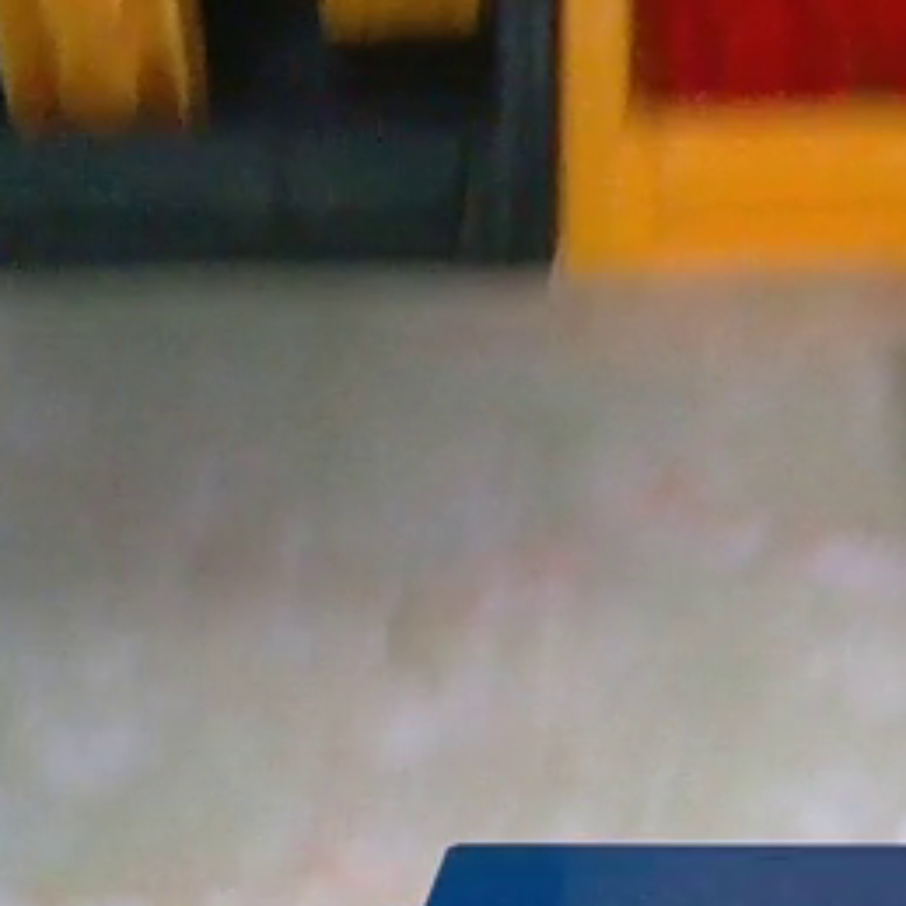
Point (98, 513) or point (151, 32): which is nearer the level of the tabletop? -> point (98, 513)
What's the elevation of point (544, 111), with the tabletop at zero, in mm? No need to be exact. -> 52 mm
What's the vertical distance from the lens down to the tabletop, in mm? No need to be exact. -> 260 mm
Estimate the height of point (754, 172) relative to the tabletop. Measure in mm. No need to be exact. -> 42 mm
